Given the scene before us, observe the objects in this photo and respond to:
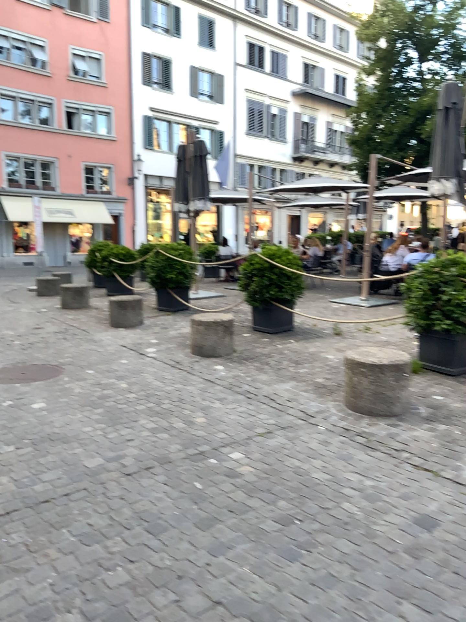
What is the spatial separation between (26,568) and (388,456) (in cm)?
208

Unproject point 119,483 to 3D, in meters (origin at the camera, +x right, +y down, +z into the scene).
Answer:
(-0.60, 0.95, 2.75)

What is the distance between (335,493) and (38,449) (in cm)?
178

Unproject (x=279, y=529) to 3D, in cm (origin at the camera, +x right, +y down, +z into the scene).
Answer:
(21, 101, 233)

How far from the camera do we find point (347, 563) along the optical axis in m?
2.08

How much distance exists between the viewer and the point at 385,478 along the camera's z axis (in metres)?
2.85

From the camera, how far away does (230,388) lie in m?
4.56

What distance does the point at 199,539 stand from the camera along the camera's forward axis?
2.25m

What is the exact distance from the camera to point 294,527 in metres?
2.35

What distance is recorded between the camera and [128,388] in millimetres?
4465

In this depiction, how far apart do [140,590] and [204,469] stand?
104 cm

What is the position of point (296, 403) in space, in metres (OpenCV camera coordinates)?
(0.51, 0.80, 4.17)

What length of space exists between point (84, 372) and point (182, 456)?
221cm

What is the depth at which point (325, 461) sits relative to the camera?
121 inches

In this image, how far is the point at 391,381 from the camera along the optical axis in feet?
12.6

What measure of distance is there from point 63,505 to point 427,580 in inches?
65.4

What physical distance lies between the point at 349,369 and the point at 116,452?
70.9 inches

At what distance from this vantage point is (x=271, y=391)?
451 cm
